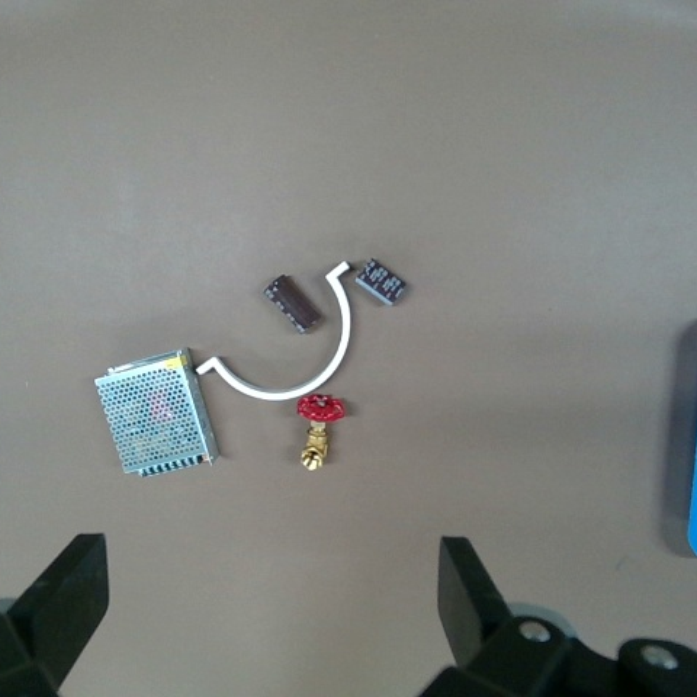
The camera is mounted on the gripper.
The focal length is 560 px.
<question>How far sideways must you move the gripper to be aligned with the little brass valve?</question>
<answer>It comes to 2.1 cm right.</answer>
<question>How far must I push the gripper forward so the fingertips line up with the little brass valve?</question>
<answer>Something like 42.7 cm.</answer>
